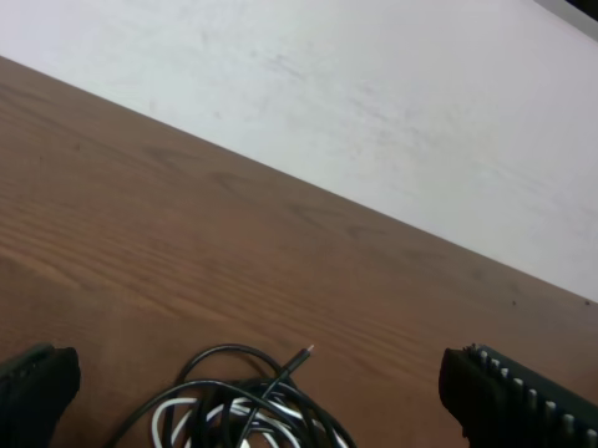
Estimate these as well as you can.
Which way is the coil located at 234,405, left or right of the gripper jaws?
left
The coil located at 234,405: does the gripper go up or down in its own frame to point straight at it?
down
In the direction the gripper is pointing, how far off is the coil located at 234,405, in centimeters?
10.7
